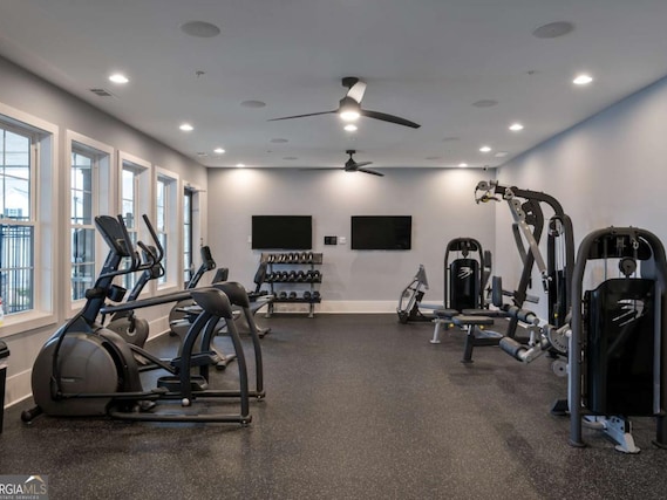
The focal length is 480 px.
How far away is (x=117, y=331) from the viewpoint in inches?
193

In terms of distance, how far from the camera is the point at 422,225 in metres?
9.29

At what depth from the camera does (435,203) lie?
30.4 ft

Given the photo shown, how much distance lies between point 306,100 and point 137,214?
9.90 feet

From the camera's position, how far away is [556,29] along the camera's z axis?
11.0ft

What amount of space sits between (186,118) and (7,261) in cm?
254

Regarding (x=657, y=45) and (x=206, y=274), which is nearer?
(x=657, y=45)

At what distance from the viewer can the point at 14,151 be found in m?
4.43

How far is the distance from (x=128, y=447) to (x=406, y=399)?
2148 millimetres

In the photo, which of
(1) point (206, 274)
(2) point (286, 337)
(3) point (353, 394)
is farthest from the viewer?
(1) point (206, 274)

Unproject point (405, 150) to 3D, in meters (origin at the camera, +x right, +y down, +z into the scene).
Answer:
(1.15, -1.60, 7.62)

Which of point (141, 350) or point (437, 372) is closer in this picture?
point (141, 350)

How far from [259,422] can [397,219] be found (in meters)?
6.26

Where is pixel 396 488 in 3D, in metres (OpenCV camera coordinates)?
(0.34, 1.28, 2.55)

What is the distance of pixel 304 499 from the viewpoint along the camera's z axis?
2.46 meters

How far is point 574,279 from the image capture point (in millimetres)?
2866

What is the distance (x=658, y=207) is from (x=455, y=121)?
2447 mm

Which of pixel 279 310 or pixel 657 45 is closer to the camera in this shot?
pixel 657 45

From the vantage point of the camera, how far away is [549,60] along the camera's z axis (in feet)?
12.8

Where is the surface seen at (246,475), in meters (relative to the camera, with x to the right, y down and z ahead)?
(-0.49, 1.28, 2.71)

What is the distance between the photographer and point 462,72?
422cm

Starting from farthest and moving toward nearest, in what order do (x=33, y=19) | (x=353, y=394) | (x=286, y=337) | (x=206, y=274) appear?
(x=206, y=274) > (x=286, y=337) > (x=353, y=394) > (x=33, y=19)

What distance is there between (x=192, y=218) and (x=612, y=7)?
24.4 ft
